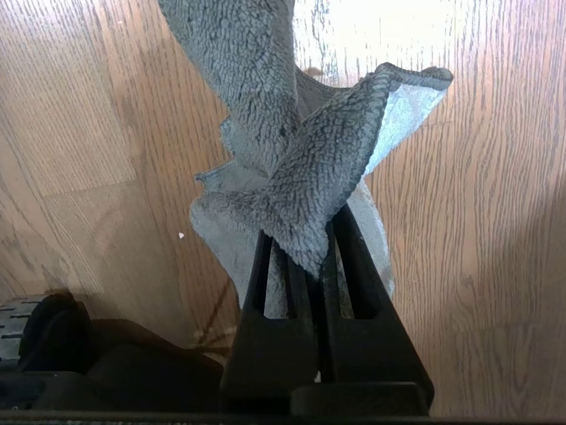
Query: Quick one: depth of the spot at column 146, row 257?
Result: Maybe 0.498 metres.
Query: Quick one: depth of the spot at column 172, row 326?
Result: Maybe 0.542 metres.
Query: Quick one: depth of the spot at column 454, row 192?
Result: Maybe 0.477 metres.
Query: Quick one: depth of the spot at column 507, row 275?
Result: Maybe 0.524 metres.
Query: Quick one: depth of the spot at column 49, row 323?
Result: Maybe 0.450 metres.
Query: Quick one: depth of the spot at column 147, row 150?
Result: Maybe 0.442 metres.
